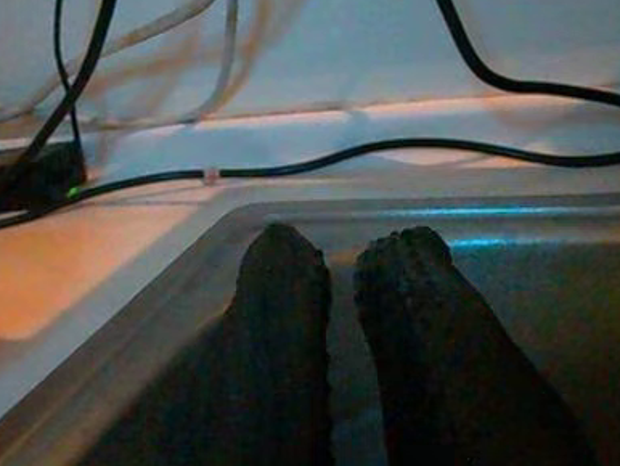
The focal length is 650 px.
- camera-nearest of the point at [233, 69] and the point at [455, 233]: The point at [455, 233]
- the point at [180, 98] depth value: 42.7 cm
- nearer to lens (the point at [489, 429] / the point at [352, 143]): The point at [489, 429]
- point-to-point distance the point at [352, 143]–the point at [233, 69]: 9.2 cm
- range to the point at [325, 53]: 38.7 cm
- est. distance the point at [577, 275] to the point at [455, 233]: 5.6 cm
